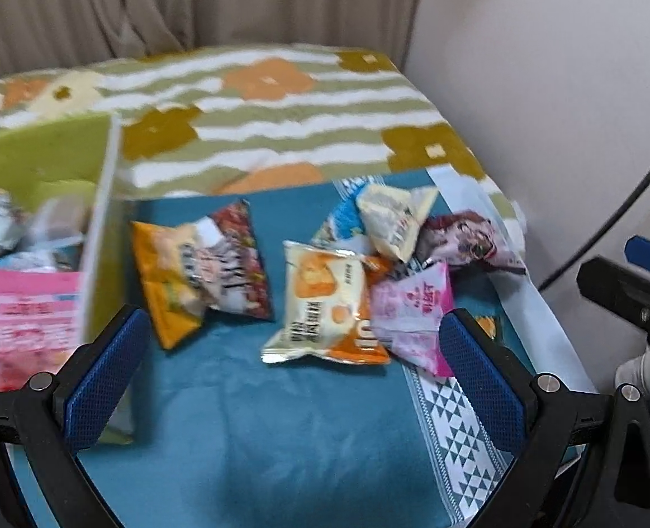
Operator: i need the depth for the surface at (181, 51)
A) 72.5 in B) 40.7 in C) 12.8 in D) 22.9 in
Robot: B)
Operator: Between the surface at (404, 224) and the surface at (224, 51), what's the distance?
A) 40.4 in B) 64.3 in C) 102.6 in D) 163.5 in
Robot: A)
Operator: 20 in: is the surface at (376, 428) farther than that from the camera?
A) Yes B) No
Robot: B)
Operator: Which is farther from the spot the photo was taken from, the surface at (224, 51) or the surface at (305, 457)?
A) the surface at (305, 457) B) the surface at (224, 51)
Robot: B)
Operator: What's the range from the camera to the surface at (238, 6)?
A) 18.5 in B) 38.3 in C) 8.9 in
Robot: B)
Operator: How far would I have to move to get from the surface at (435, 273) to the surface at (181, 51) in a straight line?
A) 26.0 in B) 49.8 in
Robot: B)
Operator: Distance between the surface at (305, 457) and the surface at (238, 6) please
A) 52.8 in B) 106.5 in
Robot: A)
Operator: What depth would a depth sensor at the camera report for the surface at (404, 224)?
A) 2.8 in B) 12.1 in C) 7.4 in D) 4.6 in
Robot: B)
